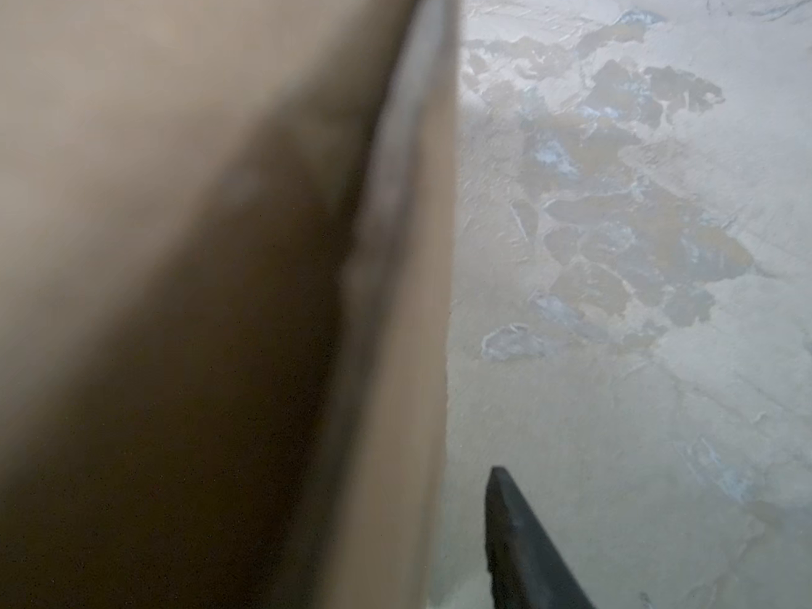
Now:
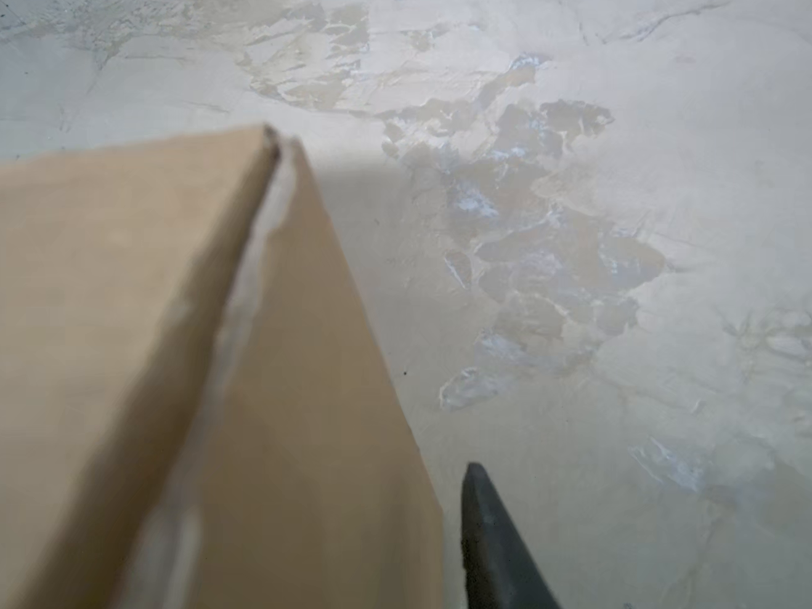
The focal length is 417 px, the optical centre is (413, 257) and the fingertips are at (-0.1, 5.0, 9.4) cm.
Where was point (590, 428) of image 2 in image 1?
[637, 413]
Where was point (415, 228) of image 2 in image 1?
[484, 169]
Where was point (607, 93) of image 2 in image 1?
[722, 70]
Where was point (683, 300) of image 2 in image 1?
[765, 306]
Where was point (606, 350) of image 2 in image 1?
[670, 338]
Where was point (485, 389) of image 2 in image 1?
[532, 348]
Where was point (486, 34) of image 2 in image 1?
out of view
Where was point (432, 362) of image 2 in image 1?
[479, 309]
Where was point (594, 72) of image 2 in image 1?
[712, 44]
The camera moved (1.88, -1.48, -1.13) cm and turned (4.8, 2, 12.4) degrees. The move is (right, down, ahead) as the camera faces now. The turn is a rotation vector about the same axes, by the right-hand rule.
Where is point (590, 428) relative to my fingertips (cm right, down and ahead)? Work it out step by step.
Same point in image 1: (637, 413)
Lens distortion: small
With the camera's turn undone = (637, 413) rotated by (-4.8, -2, -12.4) degrees = (657, 399)
Disparity in x = 657 - 590 = 67 px
Pixels from centre = 657 - 413 = 244 px
Depth = (focal length × move right - pixels from centre × move ahead) / disparity = (417 × 1.88 - 244 × (-1.13)) / 67 = (783.96 - (-275.72)) / 67 = 1059.68 / 67 = 15.8 cm
Right of the camera ≈ 6.7 cm
Down from the camera ≈ 6.1 cm
From the fingertips = (right, down, depth) - fingertips = (6.7, 6.1, 15.8) - (-0.1, 5.0, 9.4) = (6.8, 1.1, 6.4) cm
Between the fingers? no
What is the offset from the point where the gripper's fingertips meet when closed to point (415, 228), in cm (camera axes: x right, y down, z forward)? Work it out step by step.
Same point in image 1: (484, 169)
Lens distortion: small
With the camera's turn undone = (484, 169) rotated by (-4.8, -2, -12.4) degrees = (452, 194)
Disparity in x = 452 - 415 = 37 px
Pixels from centre = 452 - 413 = 39 px
Depth = (focal length × move right - pixels from centre × move ahead) / disparity = (417 × 1.88 - 39 × (-1.13)) / 37 = (783.96 - (-44.07)) / 37 = 828.03 / 37 = 22.4 cm
Right of the camera ≈ 0.1 cm
Down from the camera ≈ -1.4 cm
From the fingertips = (right, down, depth) - fingertips = (0.1, -1.4, 22.4) - (-0.1, 5.0, 9.4) = (0.2, -6.4, 13.0) cm
Between the fingers? no
